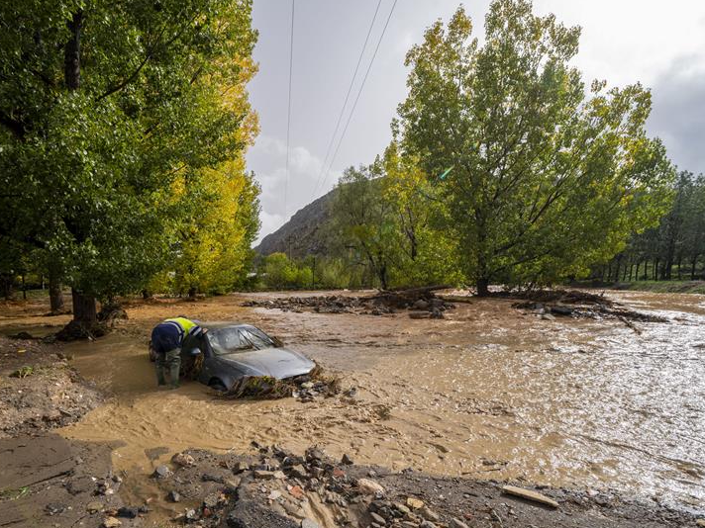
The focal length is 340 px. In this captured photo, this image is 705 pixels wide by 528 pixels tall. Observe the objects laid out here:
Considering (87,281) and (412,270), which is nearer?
(87,281)

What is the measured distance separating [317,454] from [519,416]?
3.50 metres

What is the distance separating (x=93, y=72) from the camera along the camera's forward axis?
997 centimetres

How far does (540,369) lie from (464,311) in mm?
8404

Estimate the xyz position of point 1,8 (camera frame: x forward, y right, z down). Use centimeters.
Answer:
(786, -784, -570)

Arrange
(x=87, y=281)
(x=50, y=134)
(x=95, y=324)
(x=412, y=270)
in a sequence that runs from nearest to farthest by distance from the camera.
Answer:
(x=50, y=134)
(x=87, y=281)
(x=95, y=324)
(x=412, y=270)

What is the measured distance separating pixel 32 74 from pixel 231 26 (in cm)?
623

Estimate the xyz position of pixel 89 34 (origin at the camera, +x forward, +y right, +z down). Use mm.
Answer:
(9641, -7216, -6294)

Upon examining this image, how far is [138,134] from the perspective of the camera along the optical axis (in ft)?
31.3

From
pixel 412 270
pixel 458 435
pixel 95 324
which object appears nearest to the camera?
pixel 458 435

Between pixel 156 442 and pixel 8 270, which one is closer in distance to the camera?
pixel 156 442

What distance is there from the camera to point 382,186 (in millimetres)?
28914

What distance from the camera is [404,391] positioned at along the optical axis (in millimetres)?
6625

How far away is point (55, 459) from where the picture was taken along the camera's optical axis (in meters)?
3.61

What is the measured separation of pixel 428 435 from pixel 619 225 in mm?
19620

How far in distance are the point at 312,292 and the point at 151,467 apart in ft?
113

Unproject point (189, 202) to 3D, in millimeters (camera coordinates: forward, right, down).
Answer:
(11033, -5209, -1953)

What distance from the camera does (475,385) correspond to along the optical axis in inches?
272

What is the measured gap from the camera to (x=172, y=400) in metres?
6.01

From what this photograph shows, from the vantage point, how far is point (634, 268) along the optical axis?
77159mm

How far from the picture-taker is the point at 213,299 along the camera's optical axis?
27329 mm

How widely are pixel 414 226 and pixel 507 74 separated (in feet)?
37.4
